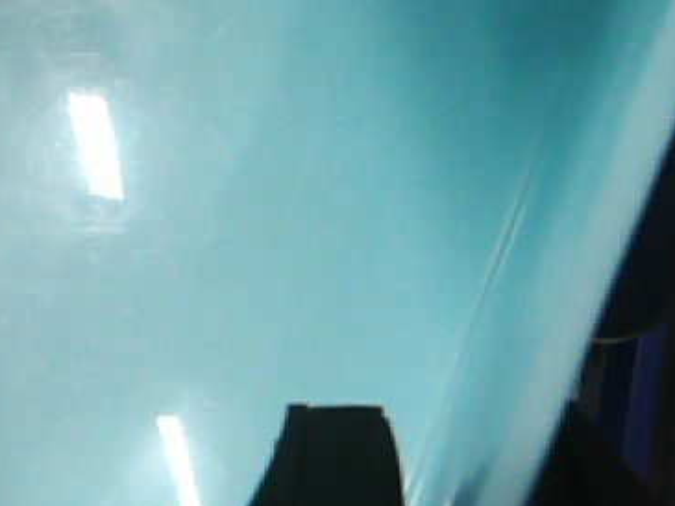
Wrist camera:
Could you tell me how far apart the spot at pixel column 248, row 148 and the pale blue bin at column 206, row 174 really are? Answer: 10 millimeters.
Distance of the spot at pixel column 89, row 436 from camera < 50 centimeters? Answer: Yes.
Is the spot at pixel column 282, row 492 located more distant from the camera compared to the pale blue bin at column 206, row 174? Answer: No.
